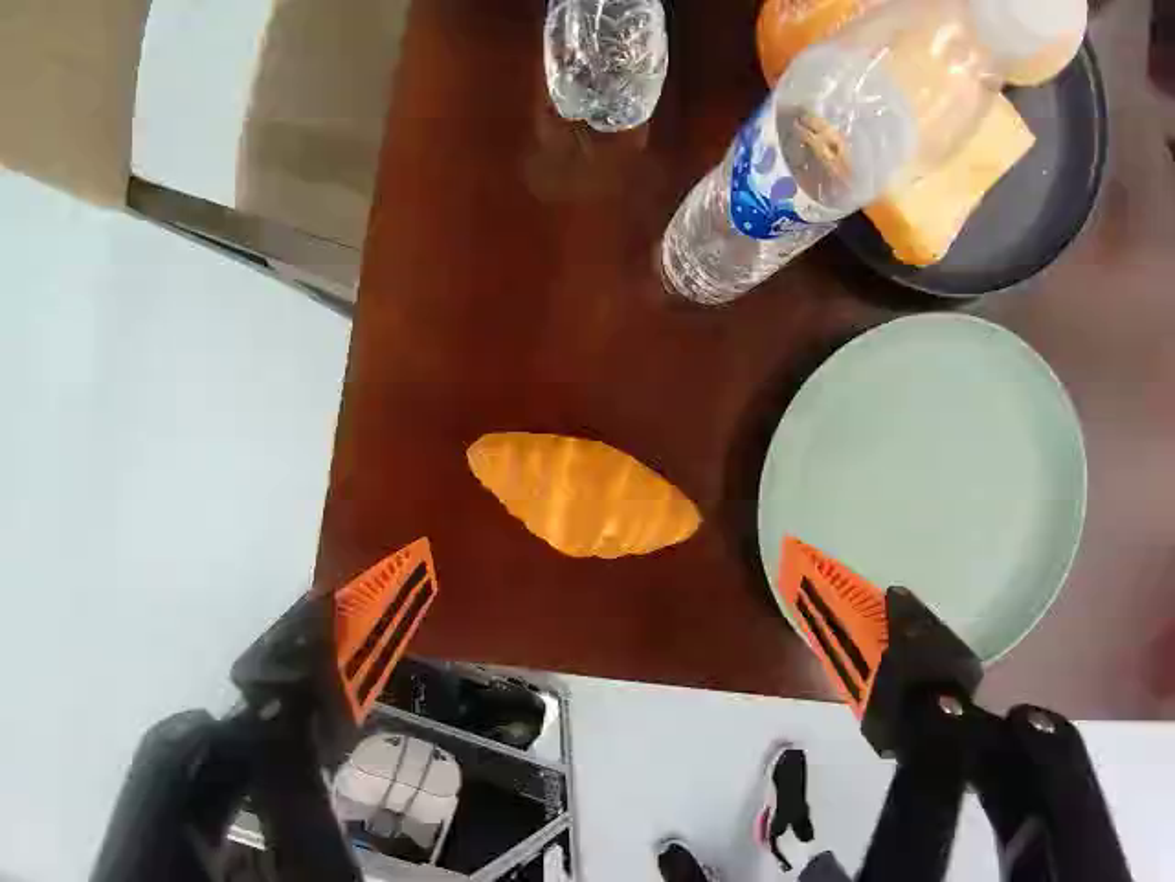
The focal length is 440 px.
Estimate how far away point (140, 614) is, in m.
0.897
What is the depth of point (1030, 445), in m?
0.314
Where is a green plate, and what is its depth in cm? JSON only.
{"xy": [924, 487], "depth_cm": 30.8}
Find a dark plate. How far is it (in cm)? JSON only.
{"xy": [1005, 263], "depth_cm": 30.0}
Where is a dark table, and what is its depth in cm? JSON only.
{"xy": [606, 633], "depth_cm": 29.3}
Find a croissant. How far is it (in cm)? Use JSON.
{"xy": [582, 498], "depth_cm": 23.8}
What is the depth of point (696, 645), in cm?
30.2
